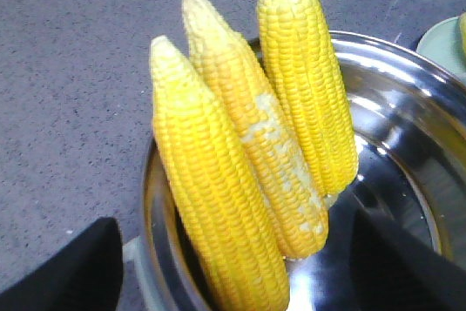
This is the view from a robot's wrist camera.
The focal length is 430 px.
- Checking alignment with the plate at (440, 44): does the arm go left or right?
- right
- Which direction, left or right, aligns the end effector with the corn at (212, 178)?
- left
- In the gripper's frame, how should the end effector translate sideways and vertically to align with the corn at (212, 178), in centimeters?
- left: 1.1 cm, down: 3.3 cm
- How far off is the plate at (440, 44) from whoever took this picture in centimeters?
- about 48.1 cm
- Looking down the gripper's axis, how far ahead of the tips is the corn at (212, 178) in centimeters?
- about 10.1 cm
